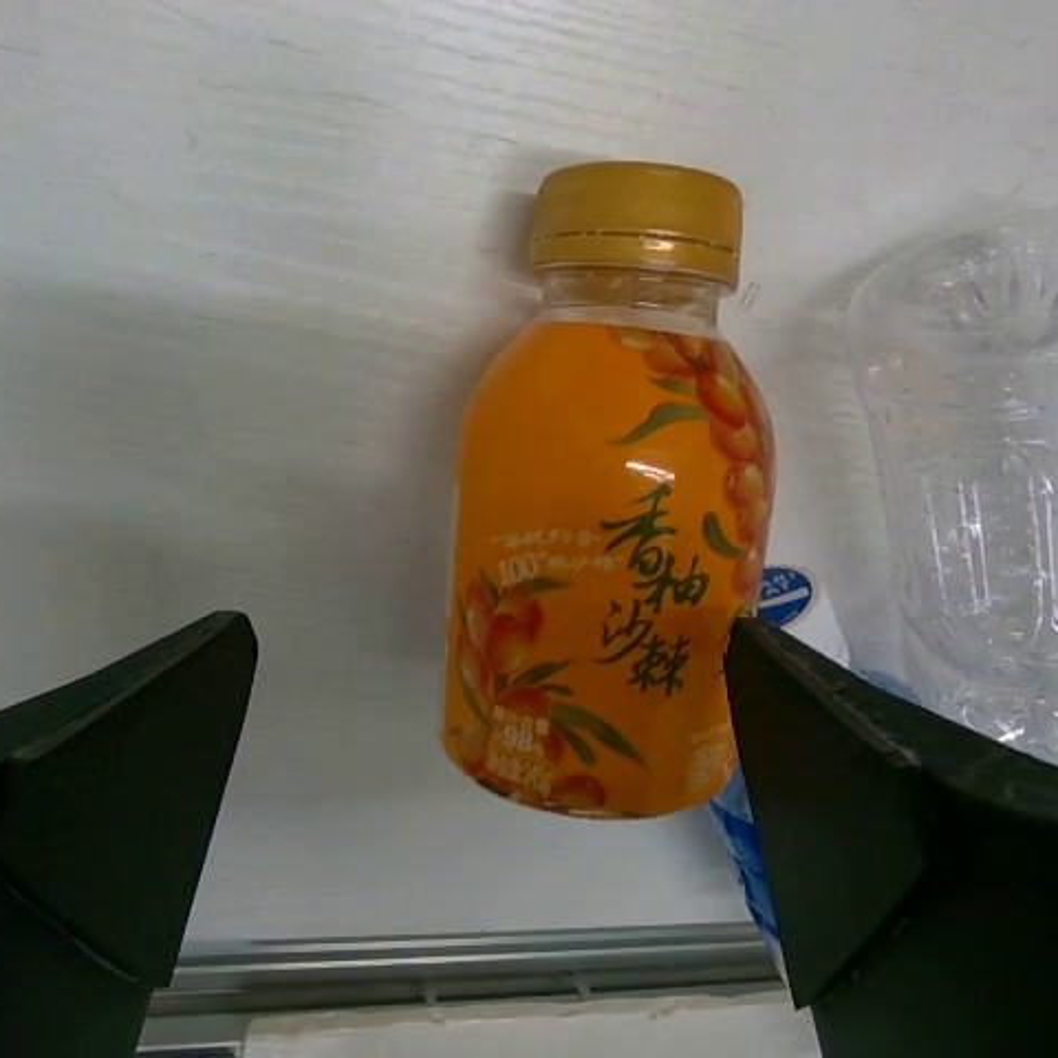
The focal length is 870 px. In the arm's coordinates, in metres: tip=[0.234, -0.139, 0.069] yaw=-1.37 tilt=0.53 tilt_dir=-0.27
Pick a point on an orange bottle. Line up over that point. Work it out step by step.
Orange bottle: pixel (618, 435)
Going straight down, the gripper lands at: (475, 612)
Offset right in the image ≈ 0.023 m
Offset up in the image ≈ 0.033 m
Image right, in the arm's axes = (cos(yaw), sin(yaw)) = (cos(-1.37), sin(-1.37)) = (0.199, -0.980)
Image up, in the arm's axes = (-sin(yaw), cos(yaw)) = (0.980, 0.199)
Move = offset right × image right + offset up × image up = 0.023 × (0.199, -0.980) + 0.033 × (0.980, 0.199) = (0.037, -0.016) m
Goal = tip + move = (0.234, -0.139) + (0.037, -0.016) = (0.271, -0.155) m
Distance to move = √(0.037² + (-0.016)²) = 0.040 m
Lined up already (within 0.02 m)? 0.040 ≥ 0.02, so no
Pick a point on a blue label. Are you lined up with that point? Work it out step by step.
Blue label: pixel (785, 589)
Going straight down, the gripper lands at: (475, 612)
Offset right in the image ≈ 0.074 m
Offset up in the image ≈ -0.015 m, ignoring height (the point only appears above the landing spot because of the viewpoint)
Image right, in the arm's axes = (cos(yaw), sin(yaw)) = (cos(-1.37), sin(-1.37)) = (0.199, -0.980)
Image up, in the arm's axes = (-sin(yaw), cos(yaw)) = (0.980, 0.199)
Move = offset right × image right + offset up × image up = 0.074 × (0.199, -0.980) + (-0.015) × (0.980, 0.199) = (0.000, -0.076) m
Goal = tip + move = (0.234, -0.139) + (0.000, -0.076) = (0.234, -0.215) m
Distance to move = √(0.000² + (-0.076)²) = 0.076 m
Lined up (within 0.02 m)? 0.076 ≥ 0.02, so no
